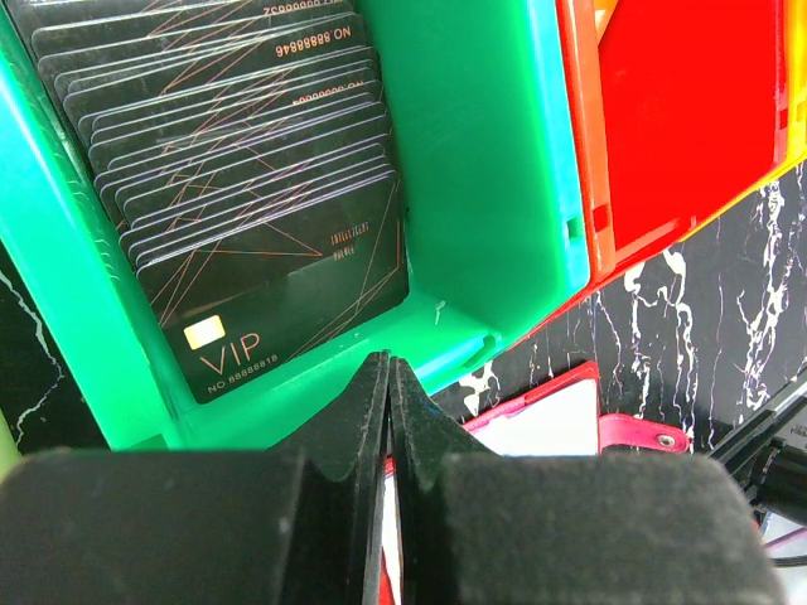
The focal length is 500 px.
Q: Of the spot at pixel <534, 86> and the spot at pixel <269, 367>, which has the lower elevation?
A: spot at pixel <269, 367>
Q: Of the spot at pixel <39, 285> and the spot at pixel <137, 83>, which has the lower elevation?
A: spot at pixel <137, 83>
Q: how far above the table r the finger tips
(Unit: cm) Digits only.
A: 4.5
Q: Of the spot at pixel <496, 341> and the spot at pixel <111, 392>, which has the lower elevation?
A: spot at pixel <496, 341>
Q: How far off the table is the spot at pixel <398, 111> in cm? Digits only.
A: 1.9
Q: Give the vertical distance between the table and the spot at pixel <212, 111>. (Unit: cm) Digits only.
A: 1.6
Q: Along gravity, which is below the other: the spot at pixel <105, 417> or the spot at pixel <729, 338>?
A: spot at pixel <729, 338>
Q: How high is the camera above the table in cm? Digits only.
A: 16.5
